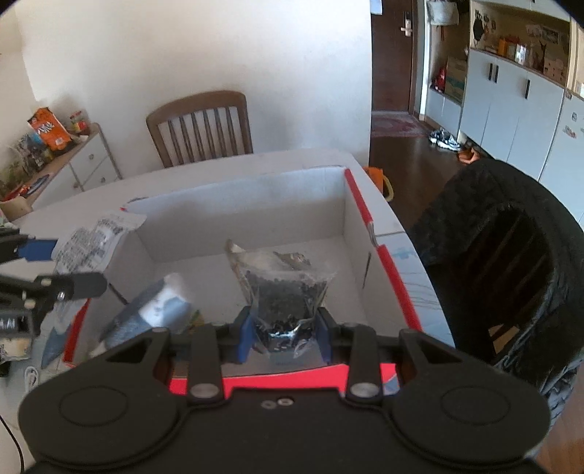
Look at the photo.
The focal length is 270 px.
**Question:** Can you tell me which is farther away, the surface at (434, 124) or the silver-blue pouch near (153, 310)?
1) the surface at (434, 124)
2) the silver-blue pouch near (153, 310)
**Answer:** 1

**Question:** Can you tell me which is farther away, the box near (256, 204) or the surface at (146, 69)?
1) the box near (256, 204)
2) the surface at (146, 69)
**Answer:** 2

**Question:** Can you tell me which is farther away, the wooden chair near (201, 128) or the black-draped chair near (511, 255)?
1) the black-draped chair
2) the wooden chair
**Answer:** 2

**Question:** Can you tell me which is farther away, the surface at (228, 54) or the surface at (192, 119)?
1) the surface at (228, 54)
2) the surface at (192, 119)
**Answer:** 2

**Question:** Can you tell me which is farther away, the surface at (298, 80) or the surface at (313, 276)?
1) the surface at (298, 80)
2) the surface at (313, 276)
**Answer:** 1

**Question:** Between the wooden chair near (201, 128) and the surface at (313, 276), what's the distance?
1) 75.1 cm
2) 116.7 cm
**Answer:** 2

